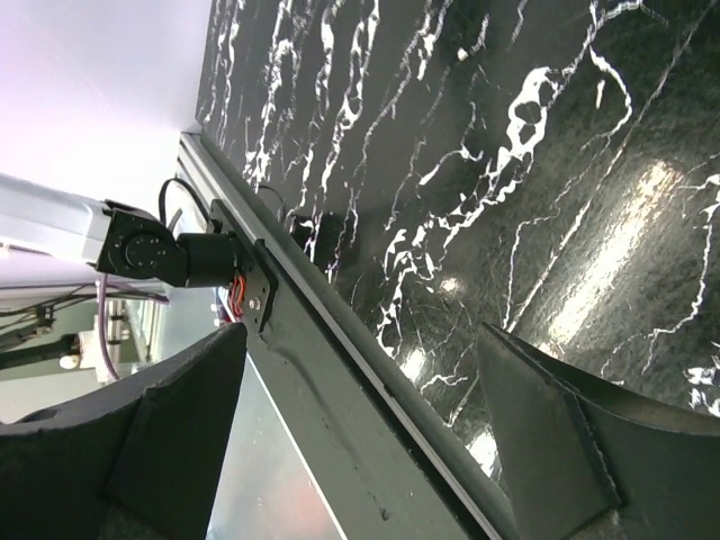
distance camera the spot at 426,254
around 284 millimetres

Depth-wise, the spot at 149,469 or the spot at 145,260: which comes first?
the spot at 149,469

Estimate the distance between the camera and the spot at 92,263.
around 416 millimetres

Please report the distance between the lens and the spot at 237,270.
around 496 millimetres

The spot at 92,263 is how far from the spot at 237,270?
around 141 millimetres

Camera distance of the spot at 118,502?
around 73 millimetres

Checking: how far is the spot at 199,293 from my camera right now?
around 650 millimetres

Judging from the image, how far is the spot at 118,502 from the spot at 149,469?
around 10 millimetres

